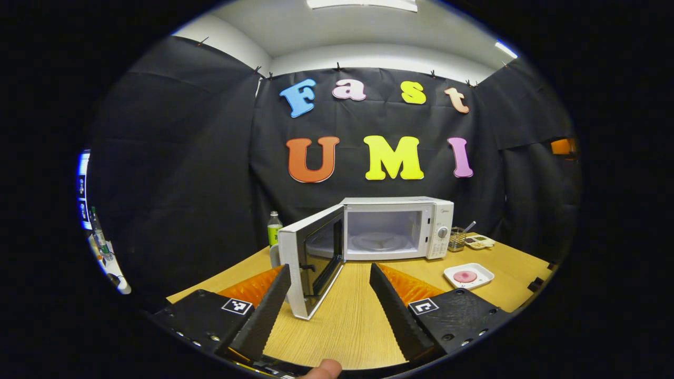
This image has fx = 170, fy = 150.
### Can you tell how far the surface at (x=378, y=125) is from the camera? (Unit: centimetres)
91.5 centimetres.

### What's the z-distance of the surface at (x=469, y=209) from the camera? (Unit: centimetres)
82.2 centimetres.

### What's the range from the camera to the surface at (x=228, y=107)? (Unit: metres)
I'd say 0.730 metres.

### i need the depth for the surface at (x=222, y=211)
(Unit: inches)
Close to 29.1 inches.

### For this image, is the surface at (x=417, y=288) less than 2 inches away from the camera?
No.

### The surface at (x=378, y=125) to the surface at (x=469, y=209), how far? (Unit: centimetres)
roughly 84.1 centimetres

